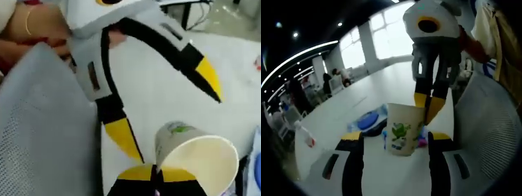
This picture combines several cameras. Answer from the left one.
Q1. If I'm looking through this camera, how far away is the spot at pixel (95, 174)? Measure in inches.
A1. Around 9.9 in.

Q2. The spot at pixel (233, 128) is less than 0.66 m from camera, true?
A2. Yes.

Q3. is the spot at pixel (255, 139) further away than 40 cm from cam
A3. No.

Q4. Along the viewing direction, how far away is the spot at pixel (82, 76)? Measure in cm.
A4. Around 12.2 cm.

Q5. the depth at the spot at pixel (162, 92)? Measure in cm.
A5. Around 33.8 cm.

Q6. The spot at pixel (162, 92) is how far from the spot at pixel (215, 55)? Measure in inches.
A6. Around 9.9 in.

